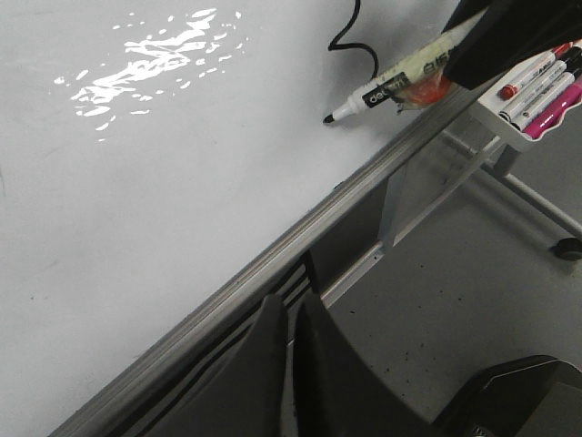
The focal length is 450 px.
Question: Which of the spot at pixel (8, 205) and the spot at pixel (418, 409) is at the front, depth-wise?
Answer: The spot at pixel (8, 205).

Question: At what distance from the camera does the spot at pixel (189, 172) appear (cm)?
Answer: 25.0 centimetres.

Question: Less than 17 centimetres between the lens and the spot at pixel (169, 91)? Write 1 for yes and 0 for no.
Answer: 0

